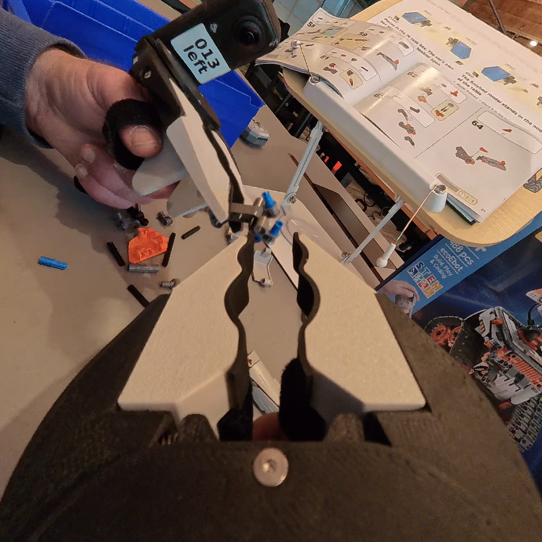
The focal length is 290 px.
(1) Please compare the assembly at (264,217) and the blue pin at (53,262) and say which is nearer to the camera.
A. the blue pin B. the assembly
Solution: B. the assembly
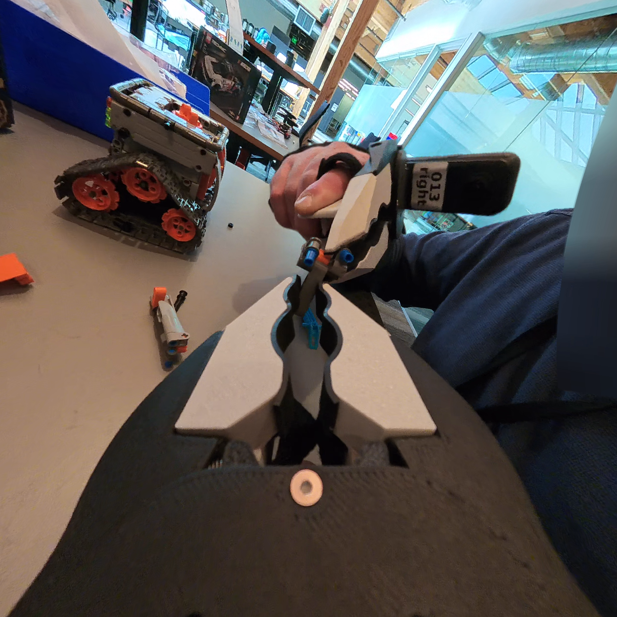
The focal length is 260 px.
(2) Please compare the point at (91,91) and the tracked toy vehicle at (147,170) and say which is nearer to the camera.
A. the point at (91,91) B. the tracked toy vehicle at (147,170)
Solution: B. the tracked toy vehicle at (147,170)
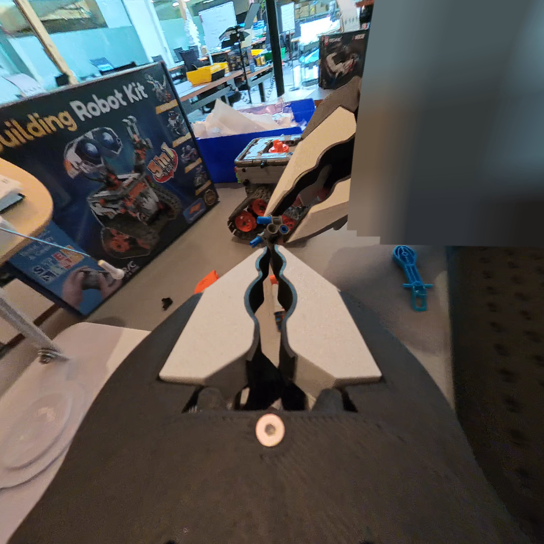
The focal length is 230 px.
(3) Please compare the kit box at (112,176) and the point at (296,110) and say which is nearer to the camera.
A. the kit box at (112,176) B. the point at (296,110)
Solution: A. the kit box at (112,176)
